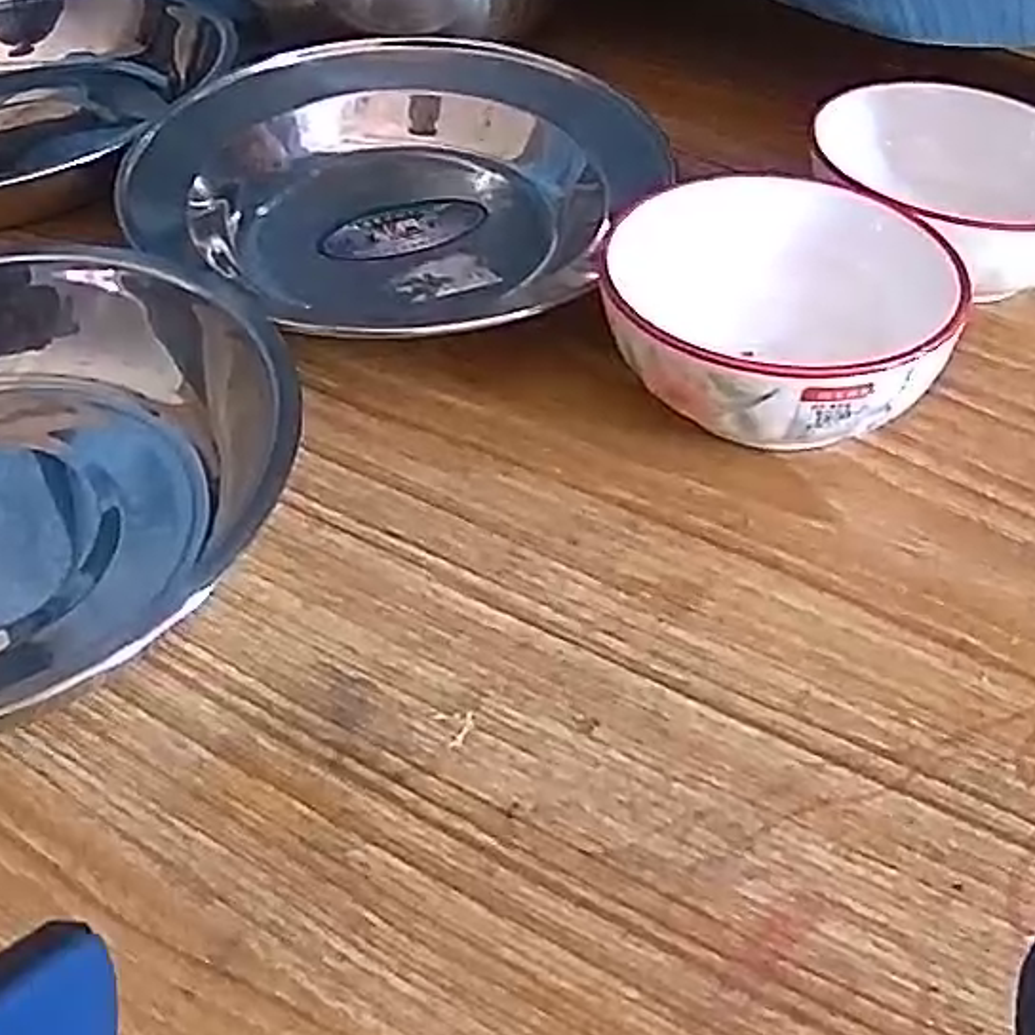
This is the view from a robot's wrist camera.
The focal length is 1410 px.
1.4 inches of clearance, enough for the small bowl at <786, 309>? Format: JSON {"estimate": false}
